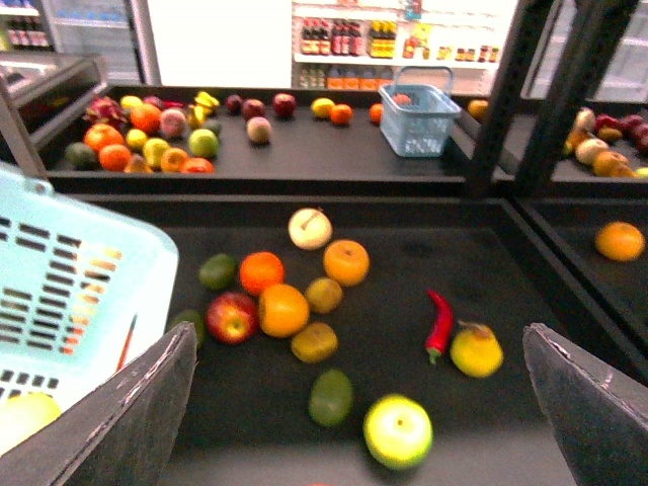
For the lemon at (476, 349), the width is 8.0 cm.
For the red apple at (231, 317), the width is 8.0 cm.
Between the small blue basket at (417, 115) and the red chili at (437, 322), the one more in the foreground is the red chili.
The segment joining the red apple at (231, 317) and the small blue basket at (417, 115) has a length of 98.3 cm.
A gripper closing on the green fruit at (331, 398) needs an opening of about 6.0 cm.
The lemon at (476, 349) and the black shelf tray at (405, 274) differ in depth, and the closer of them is the lemon.
